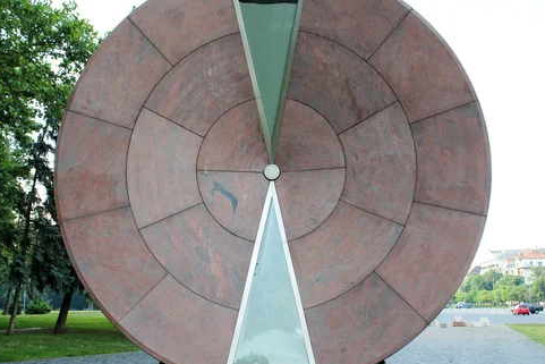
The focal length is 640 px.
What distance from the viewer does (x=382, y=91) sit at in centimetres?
1016

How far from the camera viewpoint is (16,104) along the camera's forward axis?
1583 centimetres

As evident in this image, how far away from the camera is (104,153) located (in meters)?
9.96

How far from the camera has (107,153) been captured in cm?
996

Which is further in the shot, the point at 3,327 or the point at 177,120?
the point at 3,327

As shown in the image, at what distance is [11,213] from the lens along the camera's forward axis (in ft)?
77.5

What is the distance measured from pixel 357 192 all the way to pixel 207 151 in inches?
99.8

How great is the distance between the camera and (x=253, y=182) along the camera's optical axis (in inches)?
417

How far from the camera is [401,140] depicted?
10176 millimetres

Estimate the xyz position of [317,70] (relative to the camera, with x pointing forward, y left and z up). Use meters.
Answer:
(10.32, -0.74, 1.80)

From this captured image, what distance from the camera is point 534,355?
17106 millimetres

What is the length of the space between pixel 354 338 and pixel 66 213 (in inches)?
189

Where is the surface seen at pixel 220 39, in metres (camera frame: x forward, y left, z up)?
(10.25, 0.84, 2.30)

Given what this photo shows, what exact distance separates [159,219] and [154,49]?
2694 millimetres

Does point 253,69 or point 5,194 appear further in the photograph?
point 5,194

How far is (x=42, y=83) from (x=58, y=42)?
1.57m

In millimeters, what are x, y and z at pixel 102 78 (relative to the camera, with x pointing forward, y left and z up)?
(9931, 2655, 1611)

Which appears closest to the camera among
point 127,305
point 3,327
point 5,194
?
point 127,305

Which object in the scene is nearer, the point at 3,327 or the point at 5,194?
the point at 5,194

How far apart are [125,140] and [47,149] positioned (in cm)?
1680

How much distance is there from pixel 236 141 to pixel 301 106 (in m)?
1.23

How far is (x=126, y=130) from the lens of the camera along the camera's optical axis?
1005 centimetres

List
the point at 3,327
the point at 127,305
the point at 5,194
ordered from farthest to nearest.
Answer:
the point at 3,327
the point at 5,194
the point at 127,305
